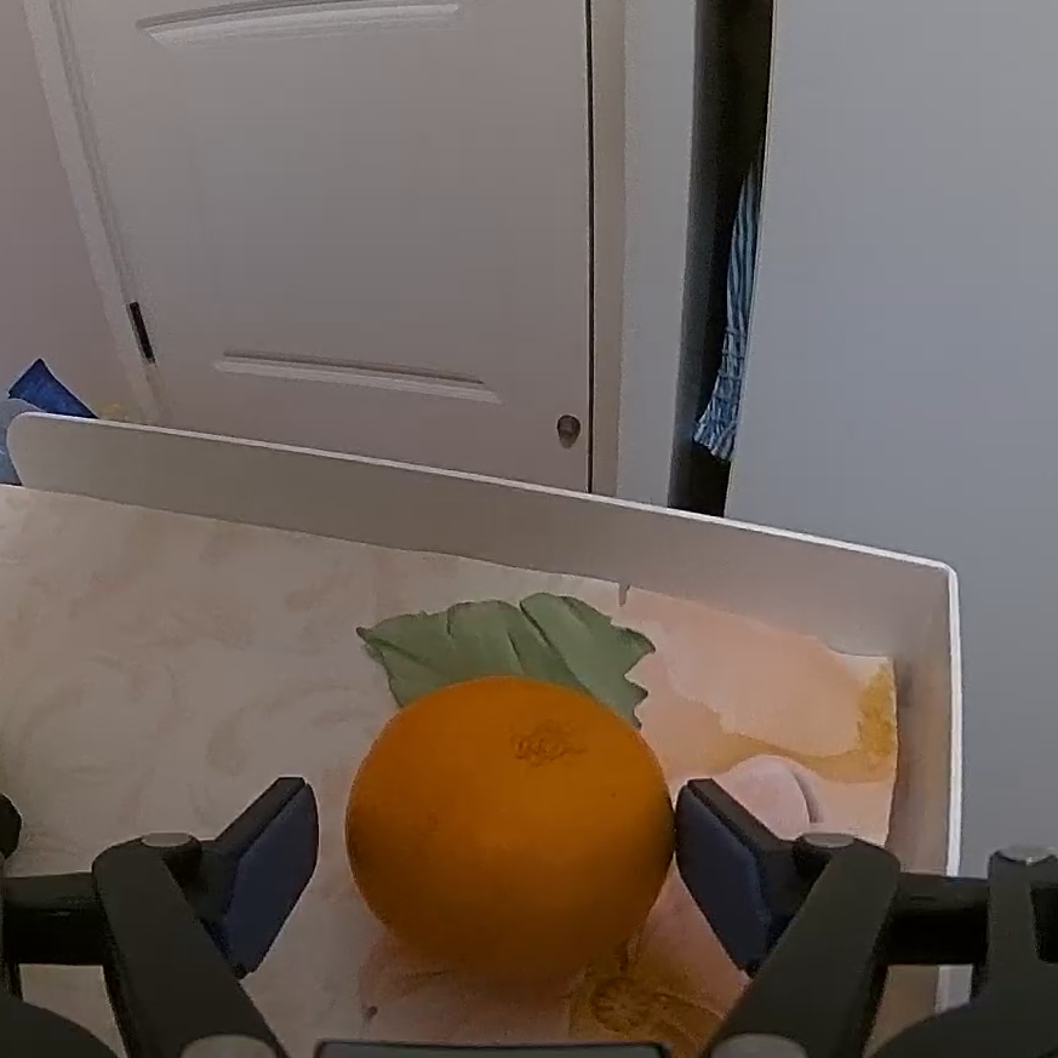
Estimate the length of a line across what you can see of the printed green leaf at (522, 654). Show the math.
Real size ≈ 6.7 cm
Endpoints: (361, 640), (637, 665)
Size in pixels = √((637 − 361)² + (665 − 640)²) = 277 px
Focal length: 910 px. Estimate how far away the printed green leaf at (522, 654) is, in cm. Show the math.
Depth = focal length × real size ÷ size in pixels = 910 × 6.7 ÷ 277 = 22.0 cm
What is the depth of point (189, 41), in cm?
99.5
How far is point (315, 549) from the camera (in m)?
0.238
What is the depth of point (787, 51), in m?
0.180
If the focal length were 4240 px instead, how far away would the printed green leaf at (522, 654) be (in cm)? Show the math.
Depth = focal length × real size ÷ size in pixels = 4240 × 6.7 ÷ 277 = 102.6 cm
